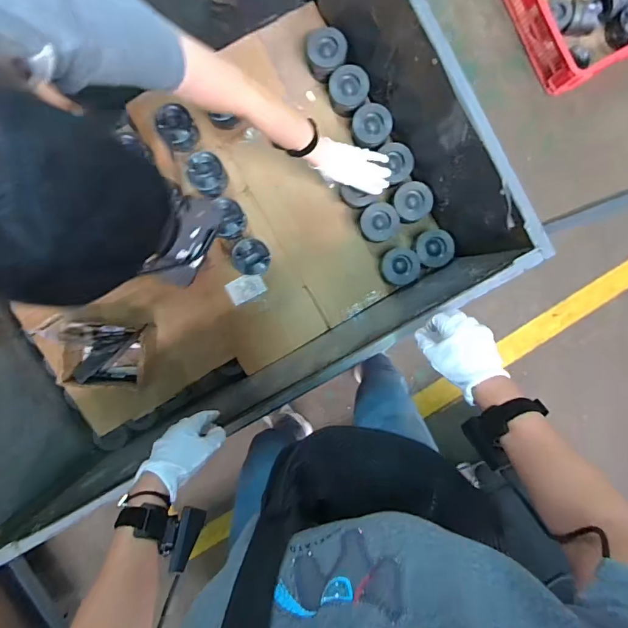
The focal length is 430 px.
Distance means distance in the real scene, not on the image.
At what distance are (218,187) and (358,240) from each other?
0.368 metres

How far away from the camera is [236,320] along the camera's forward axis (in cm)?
108.4

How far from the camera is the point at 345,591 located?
0.254 meters

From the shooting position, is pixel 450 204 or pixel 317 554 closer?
pixel 317 554

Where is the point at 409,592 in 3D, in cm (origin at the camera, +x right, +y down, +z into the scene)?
(5.5, 16.1, 24.6)

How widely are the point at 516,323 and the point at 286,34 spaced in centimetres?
106.9

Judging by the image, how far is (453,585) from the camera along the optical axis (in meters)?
0.249

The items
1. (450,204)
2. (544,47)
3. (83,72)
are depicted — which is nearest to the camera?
(83,72)

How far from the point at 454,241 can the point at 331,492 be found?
2.530 feet

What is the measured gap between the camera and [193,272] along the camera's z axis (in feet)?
1.630

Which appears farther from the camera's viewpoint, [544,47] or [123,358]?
[544,47]

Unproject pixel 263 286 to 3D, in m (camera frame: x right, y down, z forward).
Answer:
(-0.127, -0.069, 1.065)

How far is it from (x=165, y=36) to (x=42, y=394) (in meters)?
0.902

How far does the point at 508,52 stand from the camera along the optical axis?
129.9 centimetres

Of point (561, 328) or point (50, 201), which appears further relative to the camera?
point (561, 328)

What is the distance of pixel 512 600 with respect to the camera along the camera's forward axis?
0.244 metres

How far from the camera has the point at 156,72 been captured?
517mm

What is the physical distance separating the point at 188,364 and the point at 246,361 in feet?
0.500

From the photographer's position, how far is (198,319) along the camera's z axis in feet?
3.556

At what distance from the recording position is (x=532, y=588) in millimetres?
249

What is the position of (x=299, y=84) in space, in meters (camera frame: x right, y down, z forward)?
(-0.036, -0.560, 1.041)

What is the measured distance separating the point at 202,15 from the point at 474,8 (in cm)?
80.8

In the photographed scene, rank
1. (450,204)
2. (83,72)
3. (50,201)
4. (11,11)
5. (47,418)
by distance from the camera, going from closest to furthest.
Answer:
1. (50,201)
2. (11,11)
3. (83,72)
4. (450,204)
5. (47,418)
